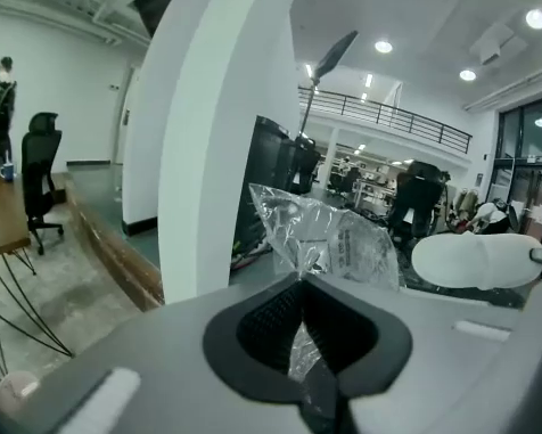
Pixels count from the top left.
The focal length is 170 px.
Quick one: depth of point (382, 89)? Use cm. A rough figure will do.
432
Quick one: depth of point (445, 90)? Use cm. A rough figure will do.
299
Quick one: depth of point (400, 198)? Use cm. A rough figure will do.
157
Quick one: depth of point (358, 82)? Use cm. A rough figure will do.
453
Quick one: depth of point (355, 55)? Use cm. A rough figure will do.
369
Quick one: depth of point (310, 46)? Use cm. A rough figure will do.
408
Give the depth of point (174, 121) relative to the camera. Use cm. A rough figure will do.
49
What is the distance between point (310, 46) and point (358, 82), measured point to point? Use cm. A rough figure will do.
221
